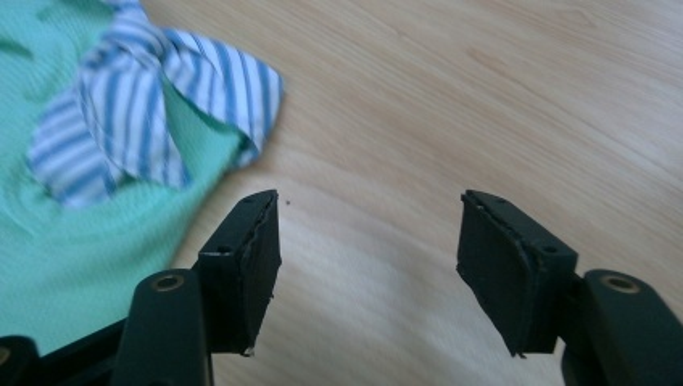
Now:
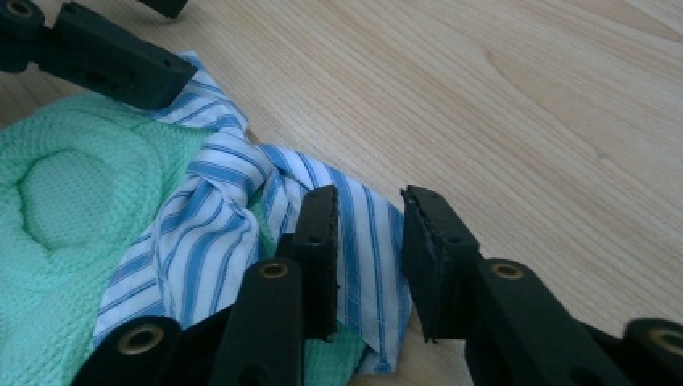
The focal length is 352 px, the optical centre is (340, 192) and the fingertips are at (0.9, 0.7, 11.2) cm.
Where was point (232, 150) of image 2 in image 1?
[136, 23]
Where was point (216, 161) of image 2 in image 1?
[123, 30]
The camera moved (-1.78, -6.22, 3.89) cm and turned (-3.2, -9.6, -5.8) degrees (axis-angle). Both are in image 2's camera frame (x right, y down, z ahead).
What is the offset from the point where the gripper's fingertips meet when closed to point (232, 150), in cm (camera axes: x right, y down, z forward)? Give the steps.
In image 1: (136, 23)
Lens distortion: small
Corrected for the turn = (136, 23) rotated by (3.2, 9.6, 5.8) degrees = (221, -4)
Parallax in y = -4 - 150 = -154 px
Pixels from centre = -4 - 192 = -196 px
Depth = (focal length * move down - pixels from centre * move ahead) / parallax = (352 * (-6.22) - (-196) * 3.89) / (-154) = (-2189.44 - (-762.44)) / (-154) = -1427 / (-154) = 9.3 cm
Right of the camera = (x - centre x) * depth / focal length = (232 - 340) * 9.3 / 352 = -2.9 cm
Down from the camera = (y - centre y) * depth / focal length = (150 - 192) * 9.3 / 352 = -1.1 cm
From the fingertips = (right, down, depth) - fingertips = (-2.9, -1.1, 9.3) - (0.9, 0.7, 11.2) = (-3.8, -1.8, -1.9) cm
Between the fingers? no
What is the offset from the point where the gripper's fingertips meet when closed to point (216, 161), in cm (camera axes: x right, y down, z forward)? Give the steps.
In image 1: (123, 30)
Lens distortion: small
Corrected for the turn = (123, 30) rotated by (3.2, 9.6, 5.8) degrees = (210, 2)
Parallax in y = 2 - 161 = -159 px
Pixels from centre = 2 - 192 = -190 px
Depth = (focal length * move down - pixels from centre * move ahead) / parallax = (352 * (-6.22) - (-190) * 3.89) / (-159) = (-2189.44 - (-739.1)) / (-159) = -1450.34 / (-159) = 9.1 cm
Right of the camera = (x - centre x) * depth / focal length = (216 - 340) * 9.1 / 352 = -3.2 cm
Down from the camera = (y - centre y) * depth / focal length = (161 - 192) * 9.1 / 352 = -0.8 cm
From the fingertips = (right, down, depth) - fingertips = (-3.2, -0.8, 9.1) - (0.9, 0.7, 11.2) = (-4.1, -1.5, -2.1) cm
Between the fingers? no
